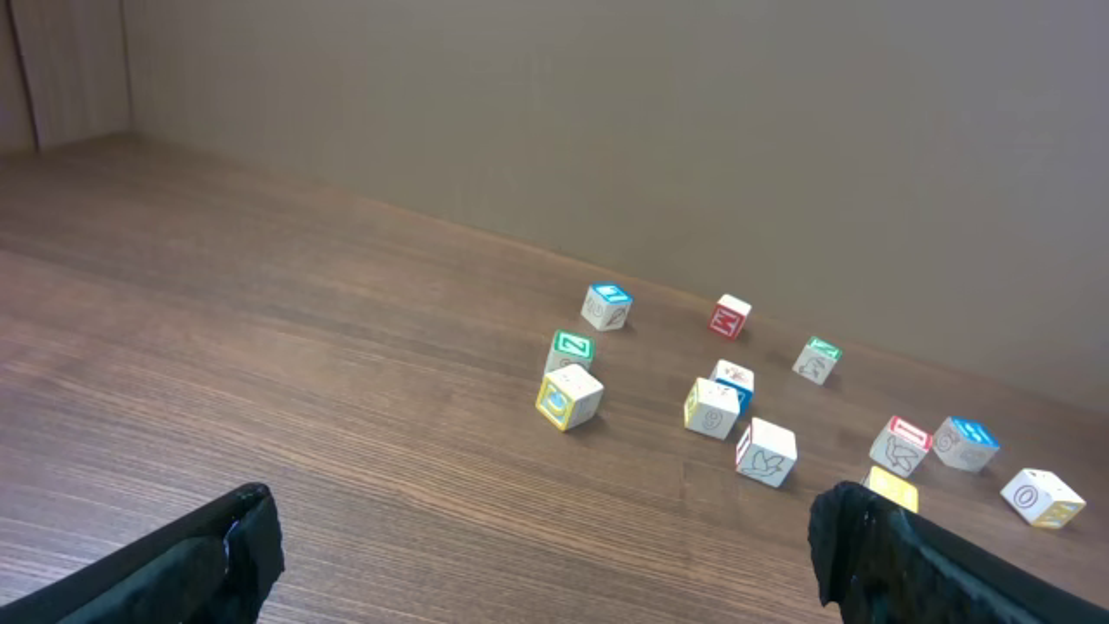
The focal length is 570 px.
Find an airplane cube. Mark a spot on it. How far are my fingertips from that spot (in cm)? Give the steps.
Where the fingertips would meet: at (550, 512), depth ≈ 9.5 cm
Airplane cube: at (768, 442), depth ≈ 37.4 cm
Forward = object depth - fingertip depth = 37.4 - 9.5 = 27.9 cm
Right of the fingertips ≈ 14.3 cm
Down from the fingertips ≈ 5.3 cm
Distance = √(forward² + right² + down²) = √(27.9² + 14.3² + 5.3²) = 31.8 cm
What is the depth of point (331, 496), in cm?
28.7
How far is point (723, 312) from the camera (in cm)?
55.4
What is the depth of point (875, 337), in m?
0.629
